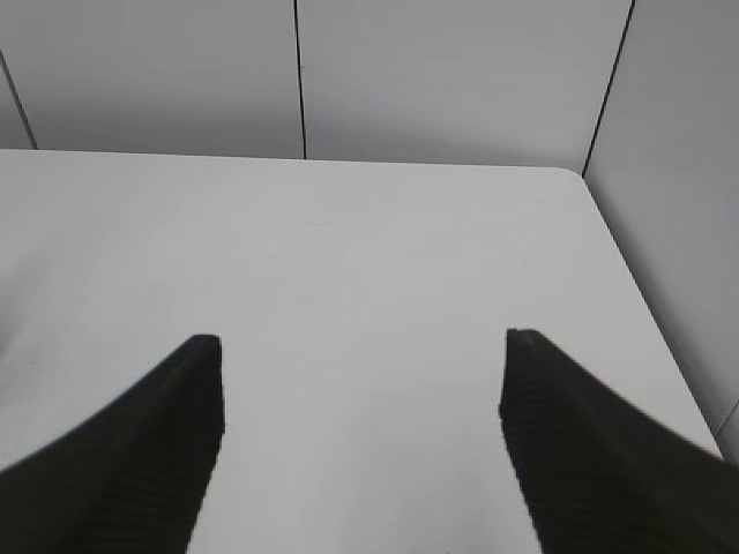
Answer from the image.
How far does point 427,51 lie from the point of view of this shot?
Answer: 0.69 m
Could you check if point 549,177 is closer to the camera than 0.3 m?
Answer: No
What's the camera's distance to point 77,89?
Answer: 0.75 m
